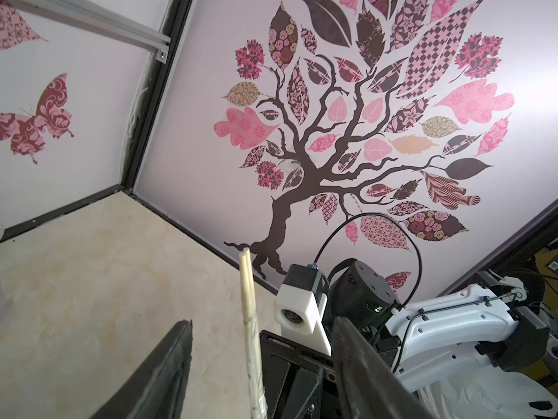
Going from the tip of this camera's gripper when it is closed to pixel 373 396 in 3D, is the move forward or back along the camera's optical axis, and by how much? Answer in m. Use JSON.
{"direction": "back", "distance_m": 0.027}

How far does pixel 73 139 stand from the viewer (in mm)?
508

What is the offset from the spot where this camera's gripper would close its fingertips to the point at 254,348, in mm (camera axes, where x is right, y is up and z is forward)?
(-5, -20, 27)

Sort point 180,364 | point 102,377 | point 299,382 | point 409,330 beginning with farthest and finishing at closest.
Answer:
point 102,377 → point 409,330 → point 299,382 → point 180,364

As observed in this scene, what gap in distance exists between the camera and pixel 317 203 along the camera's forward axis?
2.393 ft

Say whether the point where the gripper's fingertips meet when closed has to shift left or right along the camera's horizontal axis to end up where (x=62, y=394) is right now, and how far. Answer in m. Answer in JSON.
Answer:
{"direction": "left", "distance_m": 0.311}

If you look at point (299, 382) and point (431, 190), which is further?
point (431, 190)

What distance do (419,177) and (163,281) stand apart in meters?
0.712

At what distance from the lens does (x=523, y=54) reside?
53.7cm

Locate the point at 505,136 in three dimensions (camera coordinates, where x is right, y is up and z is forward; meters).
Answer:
(0.534, 0.165, 0.597)

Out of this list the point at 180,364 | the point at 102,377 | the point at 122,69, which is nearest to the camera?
the point at 180,364

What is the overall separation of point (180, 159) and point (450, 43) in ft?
2.470

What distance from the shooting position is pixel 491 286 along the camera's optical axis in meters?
0.391

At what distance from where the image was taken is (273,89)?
2.075 feet

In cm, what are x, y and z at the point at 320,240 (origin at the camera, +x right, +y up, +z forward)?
(13.1, -9.2, 77.2)

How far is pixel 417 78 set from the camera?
58.2 centimetres

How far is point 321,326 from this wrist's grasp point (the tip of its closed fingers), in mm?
137

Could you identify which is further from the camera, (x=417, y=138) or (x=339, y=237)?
(x=339, y=237)

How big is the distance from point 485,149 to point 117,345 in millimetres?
903

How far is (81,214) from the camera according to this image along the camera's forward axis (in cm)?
55.9

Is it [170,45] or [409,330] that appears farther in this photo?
[170,45]

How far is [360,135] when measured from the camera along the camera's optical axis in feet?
2.119

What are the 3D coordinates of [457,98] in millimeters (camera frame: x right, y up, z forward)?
(420, 247, 584)

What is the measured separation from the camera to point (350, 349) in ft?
0.274

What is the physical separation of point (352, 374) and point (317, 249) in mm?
711

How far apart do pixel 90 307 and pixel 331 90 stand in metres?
0.709

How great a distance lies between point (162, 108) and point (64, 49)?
0.289 metres
